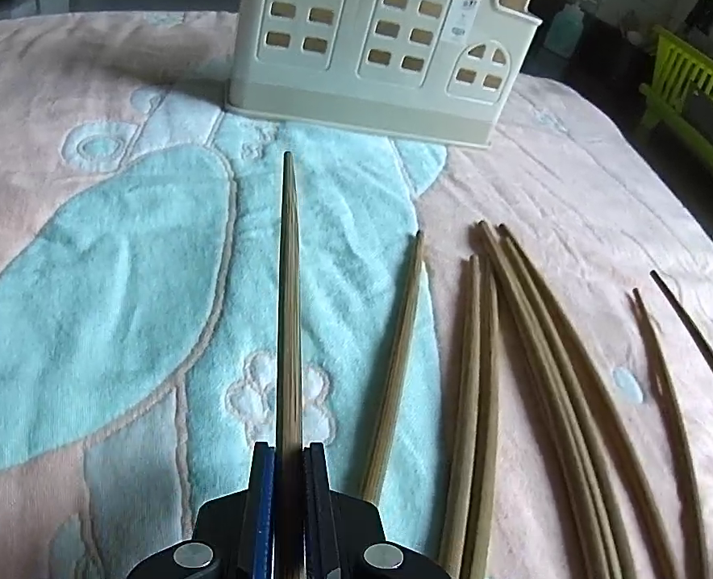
What depth would a depth sensor at the camera report for the point at 118,54?
Answer:
Approx. 33.5 cm
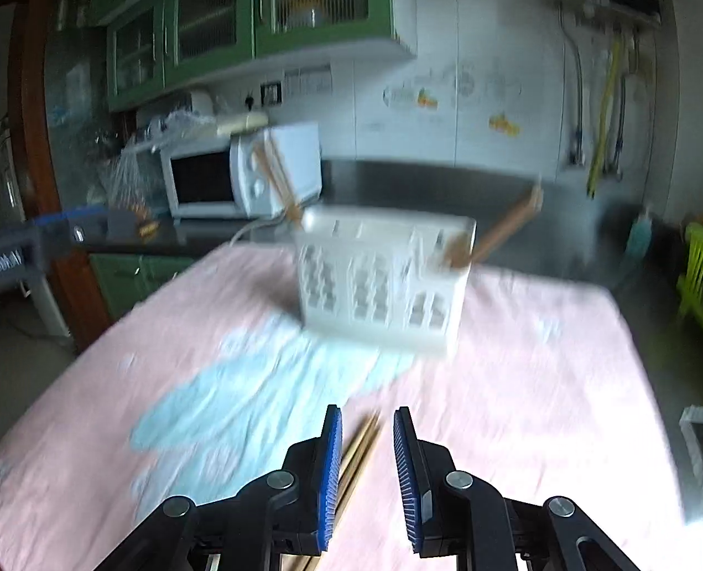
What depth would a depth sensor at the camera report for the point at 525,281?
Answer:
Approx. 53.4 cm
